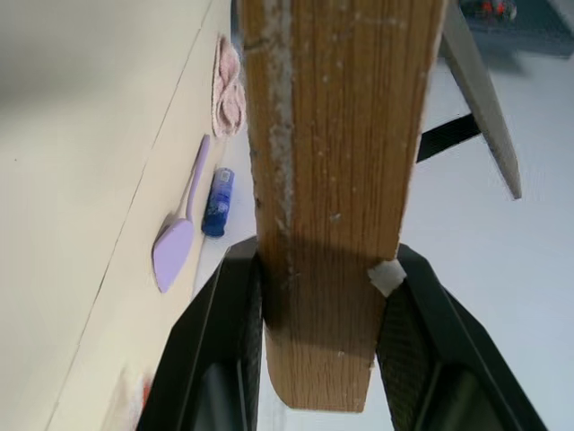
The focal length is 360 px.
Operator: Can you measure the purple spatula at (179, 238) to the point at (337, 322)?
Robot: 371 millimetres or so.
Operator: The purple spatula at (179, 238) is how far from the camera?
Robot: I'd estimate 427 millimetres.
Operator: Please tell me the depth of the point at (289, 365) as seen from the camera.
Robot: 95 millimetres or so.
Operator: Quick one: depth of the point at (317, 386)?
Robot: The point at (317, 386) sits about 100 millimetres away.
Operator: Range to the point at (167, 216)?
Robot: Approximately 417 millimetres.
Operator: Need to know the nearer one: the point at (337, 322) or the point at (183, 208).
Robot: That would be the point at (337, 322).
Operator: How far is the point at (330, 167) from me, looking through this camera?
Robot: 62 millimetres from the camera.
